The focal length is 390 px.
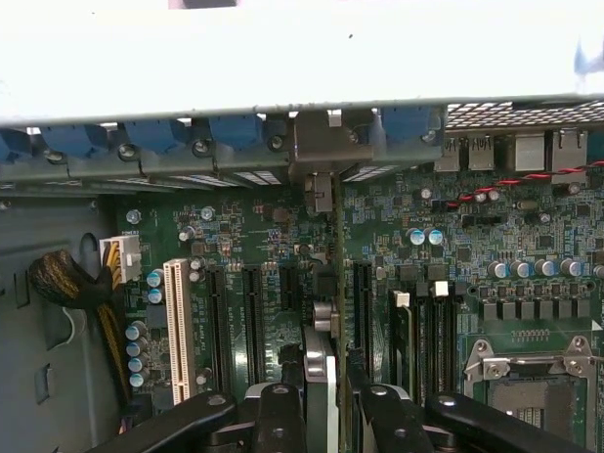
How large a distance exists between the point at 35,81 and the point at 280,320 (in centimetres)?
17.5

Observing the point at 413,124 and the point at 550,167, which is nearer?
the point at 413,124

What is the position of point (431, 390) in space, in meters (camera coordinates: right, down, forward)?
(0.074, 0.094, 0.217)

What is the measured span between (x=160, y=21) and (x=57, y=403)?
0.578 ft

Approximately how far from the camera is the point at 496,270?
0.702 ft

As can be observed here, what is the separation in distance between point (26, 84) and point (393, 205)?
17.9 centimetres

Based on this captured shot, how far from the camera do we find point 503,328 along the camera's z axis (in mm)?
217

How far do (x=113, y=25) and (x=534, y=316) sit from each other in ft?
0.775

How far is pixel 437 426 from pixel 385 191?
13.9 centimetres

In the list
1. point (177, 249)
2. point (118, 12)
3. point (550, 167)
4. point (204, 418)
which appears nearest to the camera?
point (118, 12)

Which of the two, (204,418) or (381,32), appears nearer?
(381,32)

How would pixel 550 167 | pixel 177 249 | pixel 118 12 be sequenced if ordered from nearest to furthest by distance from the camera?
pixel 118 12 < pixel 550 167 < pixel 177 249

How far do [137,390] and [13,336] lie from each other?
9.0cm

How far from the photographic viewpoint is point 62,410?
170 mm

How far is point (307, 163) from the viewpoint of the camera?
0.360ft

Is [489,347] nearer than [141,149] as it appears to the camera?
No

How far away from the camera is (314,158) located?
106mm

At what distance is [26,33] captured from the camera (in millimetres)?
61

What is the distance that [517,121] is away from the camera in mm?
171

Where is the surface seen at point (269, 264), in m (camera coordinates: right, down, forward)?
(-0.018, 0.021, 0.215)

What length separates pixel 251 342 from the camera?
21.7 cm

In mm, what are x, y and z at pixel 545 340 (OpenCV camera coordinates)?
(139, 65, 217)

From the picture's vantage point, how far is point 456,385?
218mm
